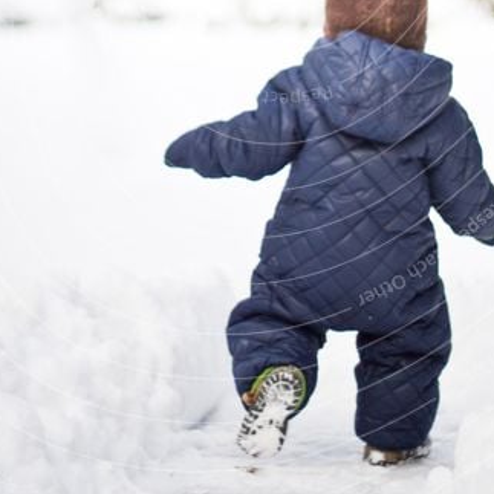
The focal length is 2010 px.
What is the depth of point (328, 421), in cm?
314.8
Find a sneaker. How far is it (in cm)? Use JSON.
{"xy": [271, 409], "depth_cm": 288.1}
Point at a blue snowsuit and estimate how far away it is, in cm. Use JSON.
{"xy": [355, 222], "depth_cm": 295.9}
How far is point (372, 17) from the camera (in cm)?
301.0
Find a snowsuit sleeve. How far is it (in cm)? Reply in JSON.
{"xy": [465, 181], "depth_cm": 297.1}
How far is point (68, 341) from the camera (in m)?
3.069
